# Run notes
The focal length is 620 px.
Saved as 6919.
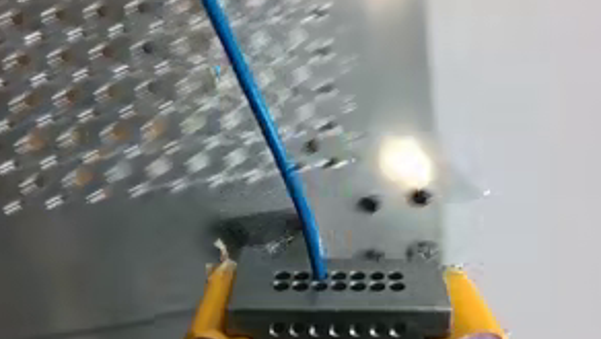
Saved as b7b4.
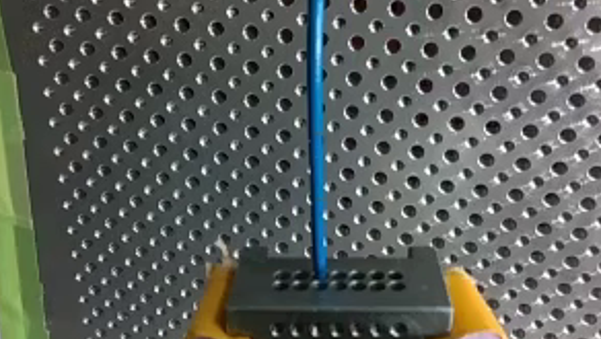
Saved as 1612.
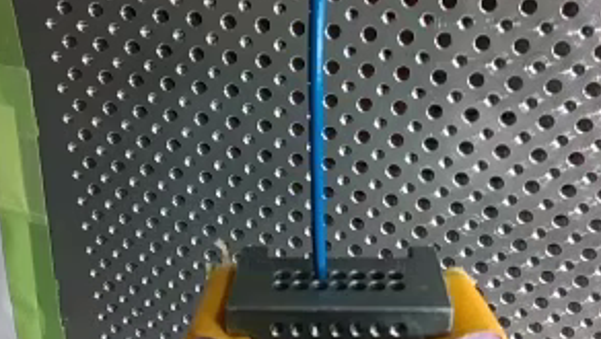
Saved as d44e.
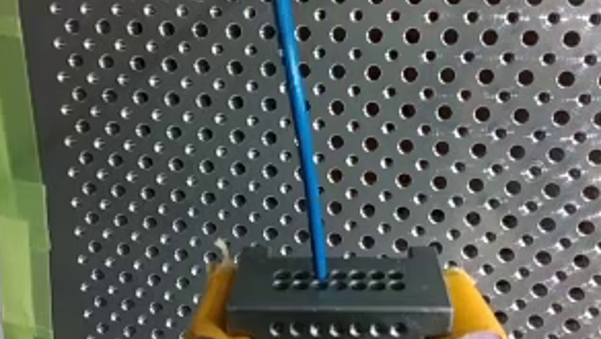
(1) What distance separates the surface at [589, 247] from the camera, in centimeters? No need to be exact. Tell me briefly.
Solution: Depth: 34 cm.
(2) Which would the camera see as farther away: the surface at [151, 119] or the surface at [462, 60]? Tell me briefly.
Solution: The surface at [151, 119] is deeper.
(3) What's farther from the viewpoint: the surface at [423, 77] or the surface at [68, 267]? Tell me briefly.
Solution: The farther one is the surface at [68, 267].
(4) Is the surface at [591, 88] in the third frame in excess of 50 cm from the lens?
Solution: no
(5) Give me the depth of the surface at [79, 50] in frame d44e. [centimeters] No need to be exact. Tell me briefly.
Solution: The camera is 38 cm from the surface at [79, 50] in frame d44e.
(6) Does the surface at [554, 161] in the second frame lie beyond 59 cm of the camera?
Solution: no
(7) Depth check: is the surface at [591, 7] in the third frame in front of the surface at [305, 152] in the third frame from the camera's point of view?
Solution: yes
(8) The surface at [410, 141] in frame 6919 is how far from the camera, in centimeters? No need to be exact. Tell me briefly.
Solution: Maybe 34 cm.
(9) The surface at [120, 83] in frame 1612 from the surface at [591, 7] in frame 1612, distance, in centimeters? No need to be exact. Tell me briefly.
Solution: Around 27 cm.
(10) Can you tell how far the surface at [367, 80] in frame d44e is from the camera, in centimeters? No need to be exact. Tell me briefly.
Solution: 34 cm, roughly.
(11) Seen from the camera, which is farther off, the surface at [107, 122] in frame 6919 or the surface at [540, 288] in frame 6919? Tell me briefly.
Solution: the surface at [540, 288] in frame 6919
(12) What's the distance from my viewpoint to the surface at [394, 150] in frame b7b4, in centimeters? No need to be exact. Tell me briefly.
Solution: It's 36 cm away.
